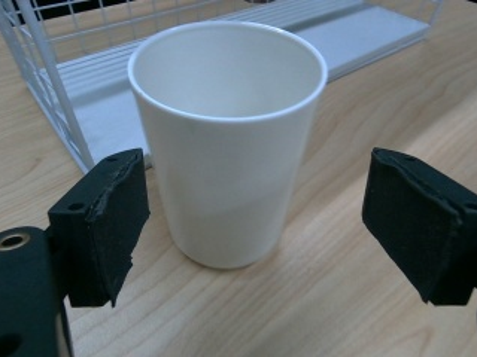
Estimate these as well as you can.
The span of the white cup from edge to edge is 2.6 inches.
The rack is at a depth of 13.6 inches.
The longest measurement of the white cup is around 4.5 inches.
